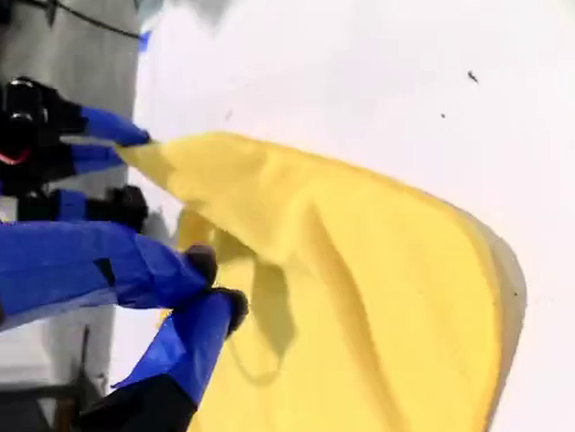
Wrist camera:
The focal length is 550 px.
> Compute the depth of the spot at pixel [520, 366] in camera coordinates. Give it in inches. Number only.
9
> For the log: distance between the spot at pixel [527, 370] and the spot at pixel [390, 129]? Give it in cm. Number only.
13
